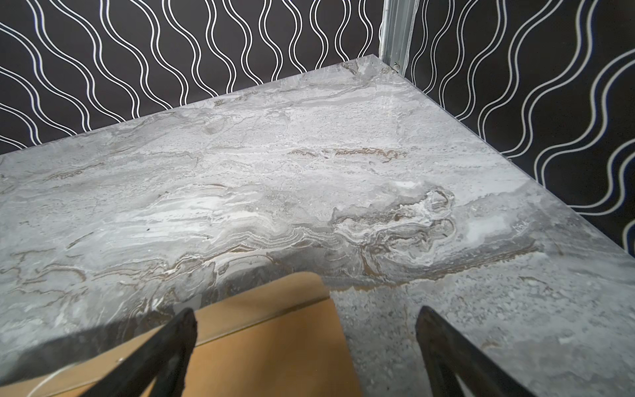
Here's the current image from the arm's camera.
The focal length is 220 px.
Of the surface at (77, 231) and the surface at (75, 166), the camera is closer to the surface at (77, 231).
As the crow flies, the surface at (264, 67) to the surface at (186, 119) is 16 centimetres.
In the comparison between the surface at (175, 374) and the surface at (370, 268), the closer to the camera is the surface at (175, 374).
The estimated depth of the surface at (186, 119) from the camera is 33 centimetres.
As far as I can tell, the surface at (551, 362) is 12 centimetres from the camera.
Seen from the camera, the surface at (264, 67) lies at a depth of 39 centimetres.
In the real scene, the surface at (175, 374) and the surface at (75, 166) are separated by 35 centimetres, point to point.
Measured in 3D, the distance from the surface at (370, 268) to the surface at (77, 231) is 28 centimetres.
